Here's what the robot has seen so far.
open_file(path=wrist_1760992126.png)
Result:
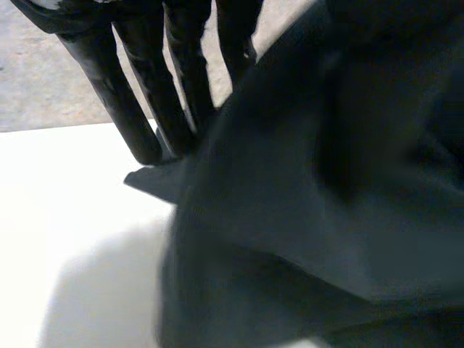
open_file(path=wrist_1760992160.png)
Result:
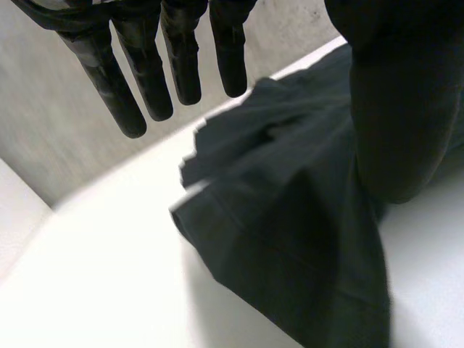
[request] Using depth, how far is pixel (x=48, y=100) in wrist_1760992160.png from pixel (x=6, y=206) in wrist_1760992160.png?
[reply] Looks like 8.9 inches.
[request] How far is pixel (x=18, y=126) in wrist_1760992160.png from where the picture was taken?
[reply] 23.1 inches, roughly.
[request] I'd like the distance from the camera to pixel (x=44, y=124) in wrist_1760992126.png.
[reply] I'd estimate 19.4 inches.
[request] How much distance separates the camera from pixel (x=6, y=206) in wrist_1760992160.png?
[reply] It's 21.1 inches away.
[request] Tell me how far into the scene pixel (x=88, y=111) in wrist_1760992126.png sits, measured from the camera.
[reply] Close to 20.3 inches.
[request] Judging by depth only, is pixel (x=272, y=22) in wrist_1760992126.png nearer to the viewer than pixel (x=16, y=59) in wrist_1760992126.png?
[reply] no
